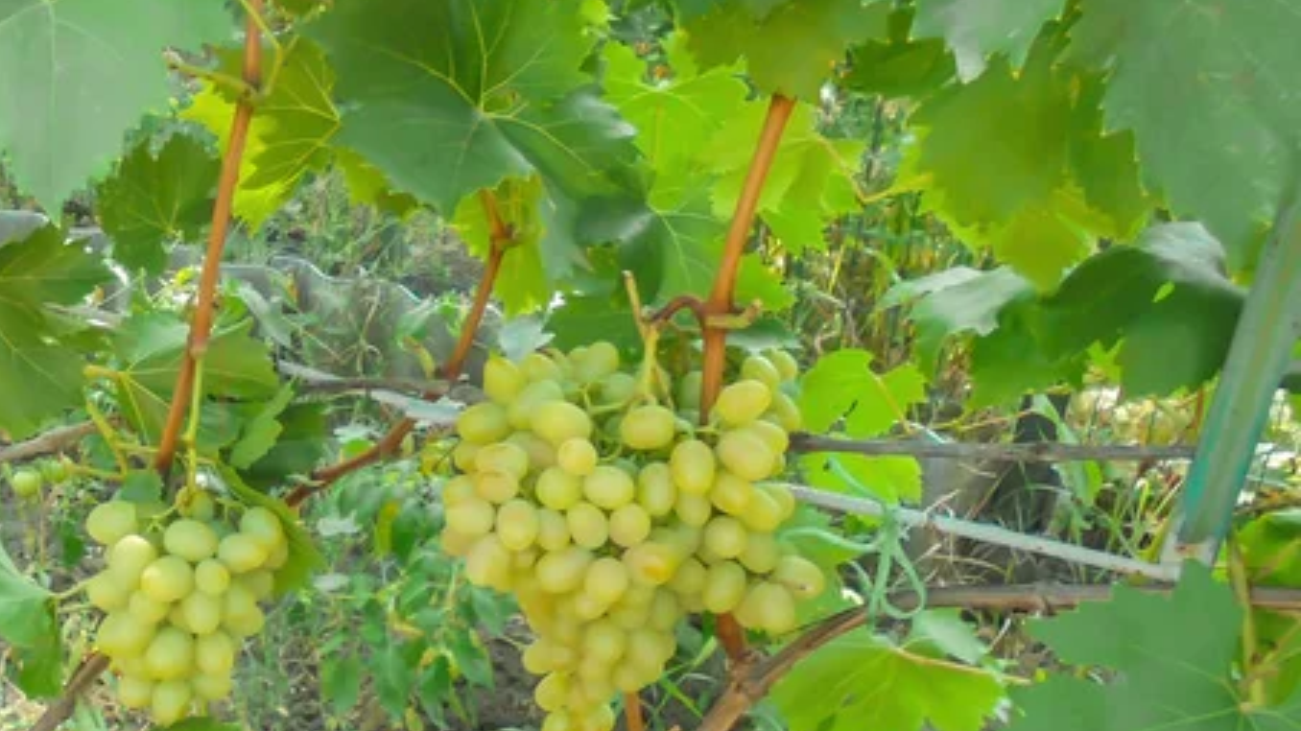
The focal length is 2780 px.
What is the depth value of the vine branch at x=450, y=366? It's 136.7 centimetres away.
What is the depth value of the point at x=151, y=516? It's 128.2 centimetres away.
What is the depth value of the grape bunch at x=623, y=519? It's 117.9 centimetres away.
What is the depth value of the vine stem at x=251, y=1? It's 123.6 centimetres away.
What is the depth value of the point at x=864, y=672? It's 138.4 centimetres away.
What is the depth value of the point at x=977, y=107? It's 119.2 centimetres away.
